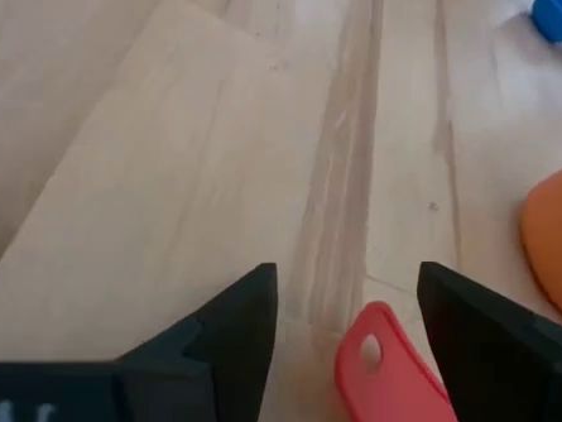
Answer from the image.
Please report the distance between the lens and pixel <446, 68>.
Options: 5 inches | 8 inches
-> 8 inches
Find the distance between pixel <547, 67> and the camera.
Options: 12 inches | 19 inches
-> 12 inches
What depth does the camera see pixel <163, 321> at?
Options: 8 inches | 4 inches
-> 4 inches
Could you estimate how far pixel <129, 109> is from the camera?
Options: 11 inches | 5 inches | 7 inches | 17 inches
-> 5 inches
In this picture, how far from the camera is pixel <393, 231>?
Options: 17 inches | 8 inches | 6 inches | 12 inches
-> 6 inches
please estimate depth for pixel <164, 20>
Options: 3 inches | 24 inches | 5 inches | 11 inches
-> 5 inches
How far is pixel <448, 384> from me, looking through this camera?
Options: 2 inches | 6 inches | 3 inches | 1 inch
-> 3 inches
